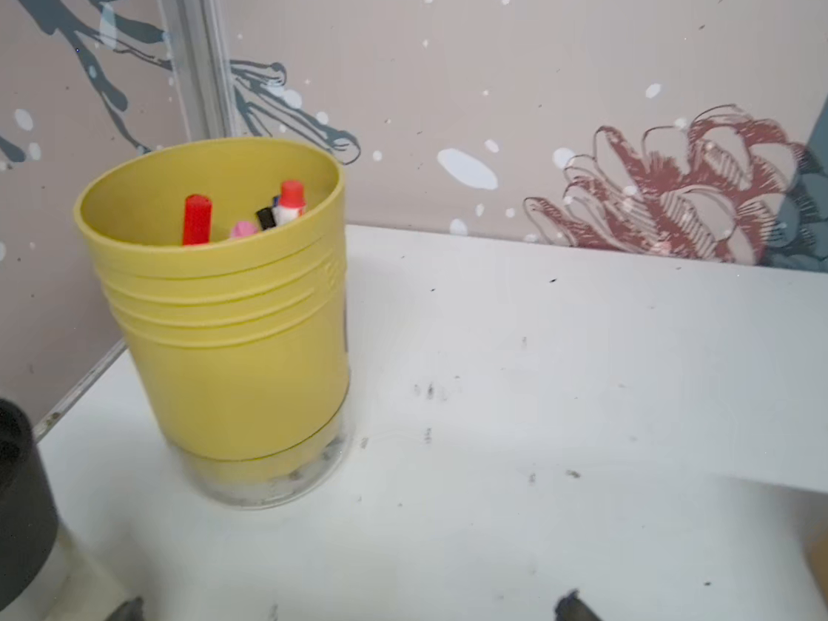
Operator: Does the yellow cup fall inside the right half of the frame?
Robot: No.
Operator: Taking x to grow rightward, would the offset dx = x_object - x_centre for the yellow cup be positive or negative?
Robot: Negative.
